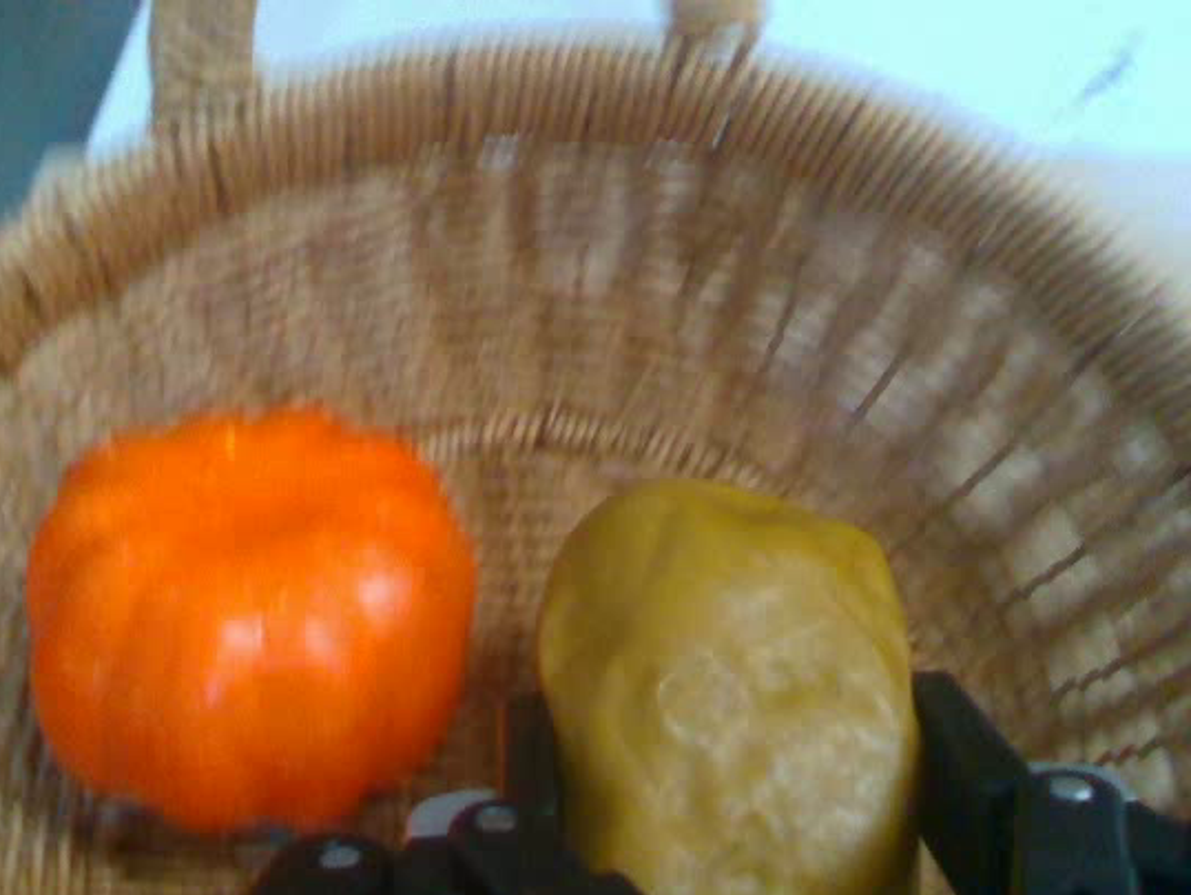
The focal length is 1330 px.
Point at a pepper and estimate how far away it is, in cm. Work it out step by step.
Location: (727, 652)
Opposite edges: (554, 722), (915, 722)
Apparent size = 915 - 554 = 361 px
Physical size ≈ 4.5 cm
Depth = focal length × physical size / apparent size = 1330 × 4.5 / 361 = 16.6 cm
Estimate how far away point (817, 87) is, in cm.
23.9
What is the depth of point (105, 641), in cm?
21.8
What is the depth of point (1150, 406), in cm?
23.0
